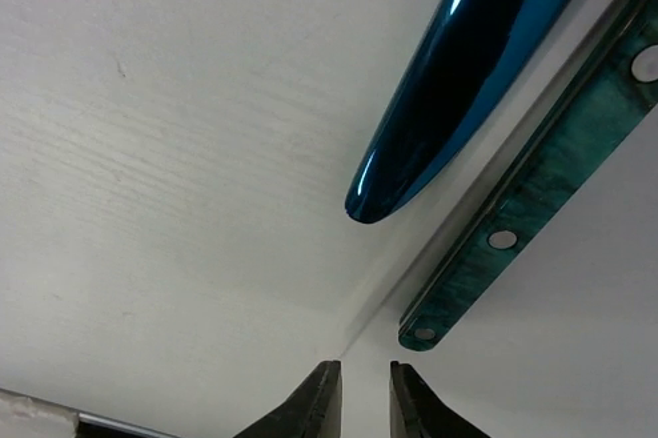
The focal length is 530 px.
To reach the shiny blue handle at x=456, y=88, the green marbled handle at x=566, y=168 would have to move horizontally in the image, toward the left.
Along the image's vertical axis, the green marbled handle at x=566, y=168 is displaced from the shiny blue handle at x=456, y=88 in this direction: down.
